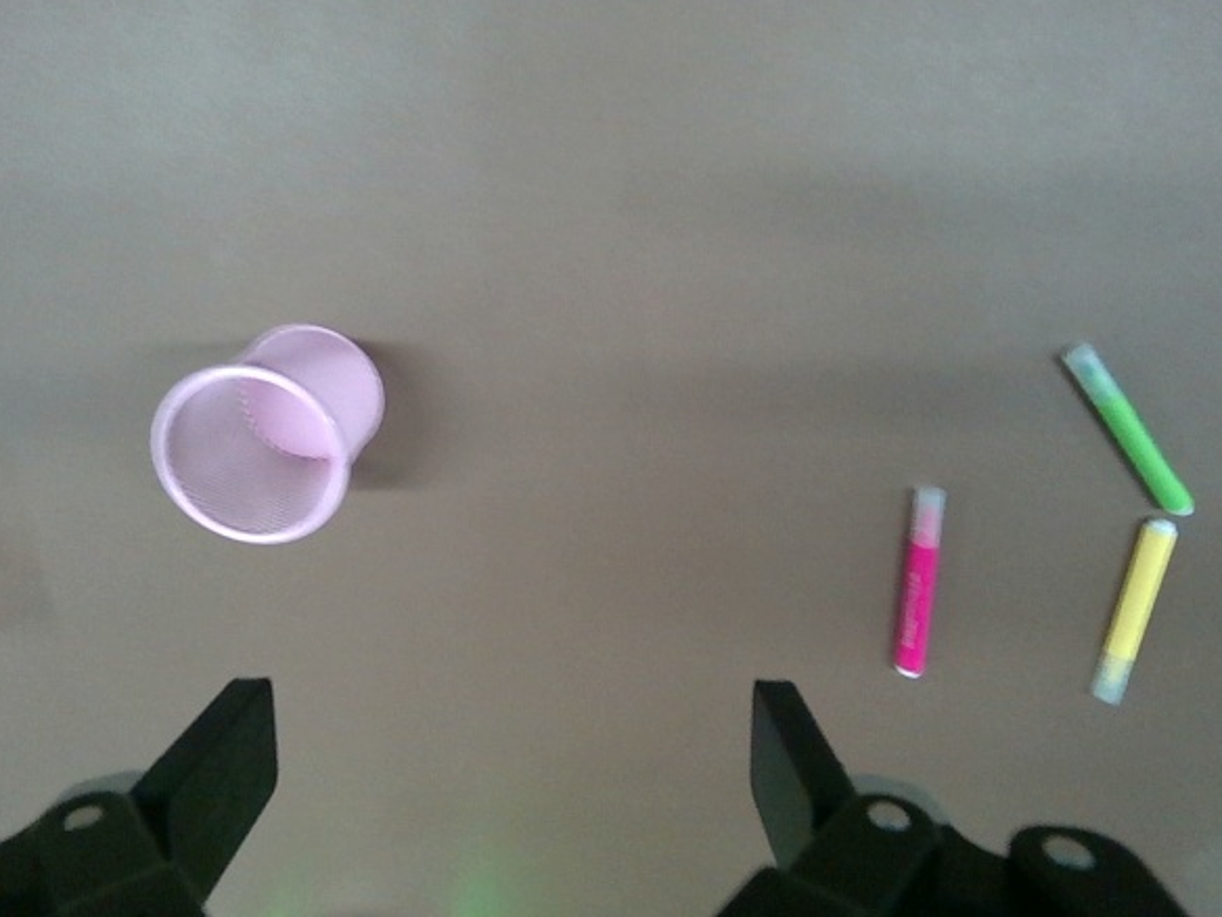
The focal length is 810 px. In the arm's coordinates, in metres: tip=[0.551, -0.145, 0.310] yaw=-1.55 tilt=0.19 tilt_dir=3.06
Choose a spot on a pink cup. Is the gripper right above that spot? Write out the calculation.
Pink cup: pixel (264, 436)
Spot straight below the gripper: (556, 379)
Gap right in the image ≈ -0.171 m
Gap up in the image ≈ -0.028 m
Image right, in the arm's axes = (cos(yaw), sin(yaw)) = (cos(-1.55), sin(-1.55)) = (0.021, -1.000)
Image up, in the arm's axes = (-sin(yaw), cos(yaw)) = (1.000, 0.021)
Move = gap right × image right + gap up × image up = -0.171 × (0.021, -1.000) + (-0.028) × (1.000, 0.021) = (-0.032, 0.170) m
Target = tip + move = (0.551, -0.145) + (-0.032, 0.170) = (0.519, 0.025) m
Length of the move = √((-0.032)² + 0.170²) = 0.173 m
Lined up (within 0.02 m)? 0.173 ≥ 0.02, so no
